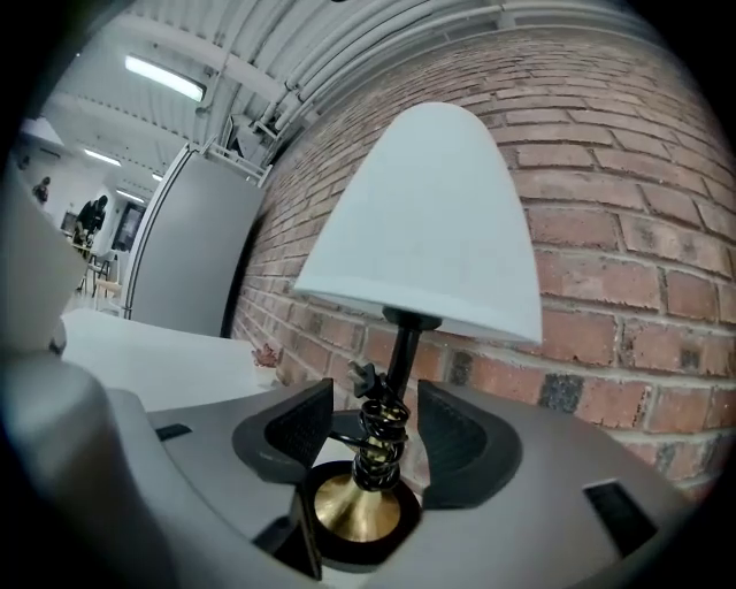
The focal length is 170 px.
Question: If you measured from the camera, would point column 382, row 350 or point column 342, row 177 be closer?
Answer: point column 382, row 350

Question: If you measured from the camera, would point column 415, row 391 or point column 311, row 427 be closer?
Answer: point column 311, row 427

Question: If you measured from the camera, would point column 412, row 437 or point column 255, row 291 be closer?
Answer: point column 412, row 437

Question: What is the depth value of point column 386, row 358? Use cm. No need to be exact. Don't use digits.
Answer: twenty-two centimetres

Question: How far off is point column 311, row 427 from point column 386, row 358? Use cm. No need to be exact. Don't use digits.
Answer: fifteen centimetres

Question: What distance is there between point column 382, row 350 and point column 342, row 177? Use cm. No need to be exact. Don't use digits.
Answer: forty-six centimetres

